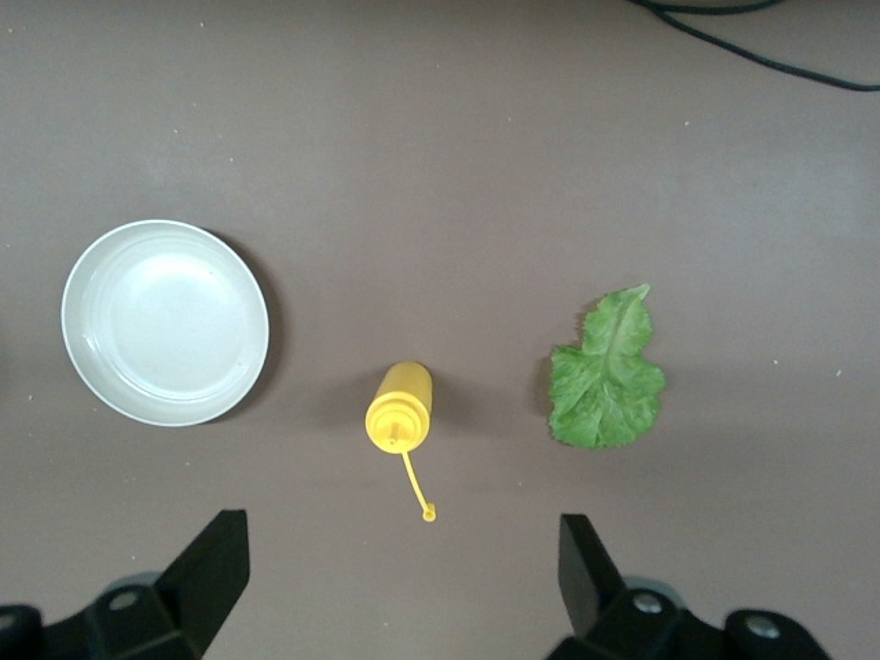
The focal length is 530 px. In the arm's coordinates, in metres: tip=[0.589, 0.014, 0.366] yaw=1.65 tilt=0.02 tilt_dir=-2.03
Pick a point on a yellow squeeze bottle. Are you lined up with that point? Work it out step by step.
Yellow squeeze bottle: pixel (399, 413)
Spot straight below the gripper: (435, 353)
Error right in the image ≈ -0.023 m
Error up in the image ≈ -0.021 m
Image right, in the arm's axes = (cos(yaw), sin(yaw)) = (cos(1.65), sin(1.65)) = (-0.079, 0.997)
Image up, in the arm's axes = (-sin(yaw), cos(yaw)) = (-0.997, -0.079)
Move = error right * image right + error up * image up = -0.023 * (-0.079, 0.997) + (-0.021) * (-0.997, -0.079) = (0.023, -0.021) m
New position = tip + move = (0.589, 0.014) + (0.023, -0.021) = (0.612, -0.007) m
Distance to move = sqrt(0.023^2 + (-0.021)^2) = 0.031 m
Lined up (within 0.02 m)? 0.031 >= 0.02, so no
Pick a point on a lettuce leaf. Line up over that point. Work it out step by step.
Lettuce leaf: pixel (607, 388)
Spot straight below the gripper: (435, 353)
Error right in the image ≈ 0.168 m
Error up in the image ≈ -0.035 m
Image right, in the arm's axes = (cos(yaw), sin(yaw)) = (cos(1.65), sin(1.65)) = (-0.079, 0.997)
Image up, in the arm's axes = (-sin(yaw), cos(yaw)) = (-0.997, -0.079)
Move = error right * image right + error up * image up = 0.168 * (-0.079, 0.997) + (-0.035) * (-0.997, -0.079) = (0.022, 0.170) m
New position = tip + move = (0.589, 0.014) + (0.022, 0.170) = (0.611, 0.184) m
Distance to move = sqrt(0.022^2 + 0.170^2) = 0.171 m
Lined up to begin with (within 0.02 m)? 0.171 >= 0.02, so no
